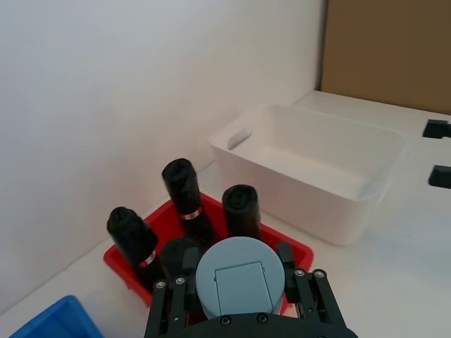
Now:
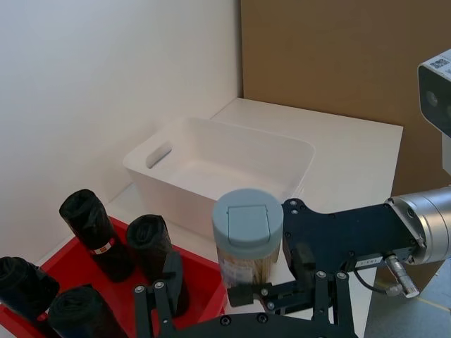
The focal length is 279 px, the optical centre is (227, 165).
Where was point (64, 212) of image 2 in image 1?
[166, 175]
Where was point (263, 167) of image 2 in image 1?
[344, 158]
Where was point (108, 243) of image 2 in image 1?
[197, 211]
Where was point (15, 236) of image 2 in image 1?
[116, 198]
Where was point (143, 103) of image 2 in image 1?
[228, 88]
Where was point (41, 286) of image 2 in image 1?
[146, 237]
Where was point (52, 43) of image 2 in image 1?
[160, 28]
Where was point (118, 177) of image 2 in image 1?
[199, 157]
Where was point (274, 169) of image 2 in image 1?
[356, 161]
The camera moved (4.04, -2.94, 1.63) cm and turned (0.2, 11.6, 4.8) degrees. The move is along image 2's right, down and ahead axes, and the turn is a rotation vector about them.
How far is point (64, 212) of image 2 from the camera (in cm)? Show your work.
Same point in image 1: (166, 175)
Lens distortion: small
Corrected for the turn = (166, 175) rotated by (-0.2, -11.6, -4.8) degrees = (104, 185)
Shift in x = 104 - 64 = 40 px
Pixels from centre = 104 - 227 = -123 px
Depth = (focal length * move right - pixels from centre * move ahead) / shift = (279 * 4.04 - (-123) * 1.63) / 40 = (1127.16 - (-200.49)) / 40 = 1327.65 / 40 = 33.2 cm
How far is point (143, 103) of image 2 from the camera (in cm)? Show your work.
Same point in image 1: (228, 88)
Lens distortion: small
Corrected for the turn = (228, 88) rotated by (-0.2, -11.6, -4.8) degrees = (164, 90)
Shift in x = 164 - 143 = 21 px
Pixels from centre = 164 - 227 = -63 px
Depth = (focal length * move right - pixels from centre * move ahead) / shift = (279 * 4.04 - (-63) * 1.63) / 21 = (1127.16 - (-102.69)) / 21 = 1229.85 / 21 = 58.6 cm
